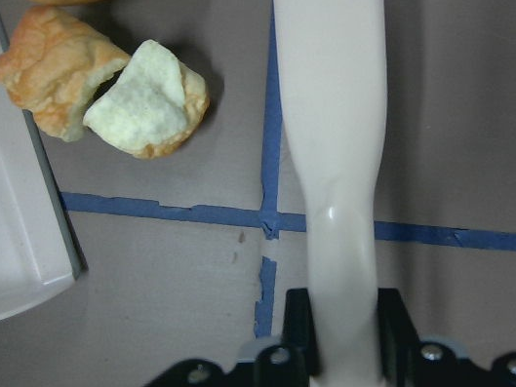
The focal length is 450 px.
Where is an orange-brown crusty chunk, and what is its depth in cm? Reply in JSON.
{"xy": [56, 63], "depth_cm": 20.9}
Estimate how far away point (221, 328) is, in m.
0.253
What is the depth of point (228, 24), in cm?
24.4
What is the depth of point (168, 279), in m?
0.253
